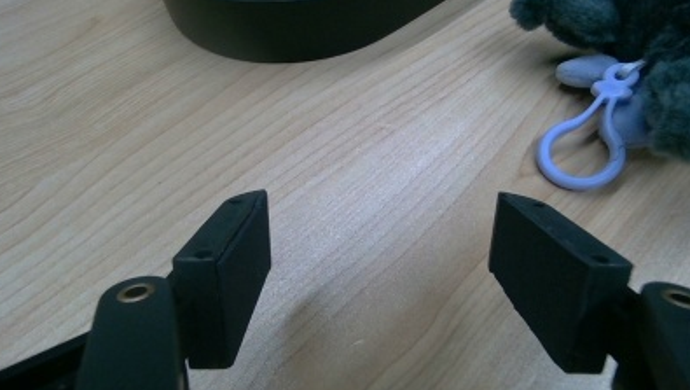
### In this picture, how far from the camera is the spot at pixel (348, 277) in cm?
12.3

### In this picture, how far from the camera is the spot at pixel (324, 361) in cm?
11.0

### In this picture, how far from the camera is the spot at pixel (549, 175) in cm?
13.7

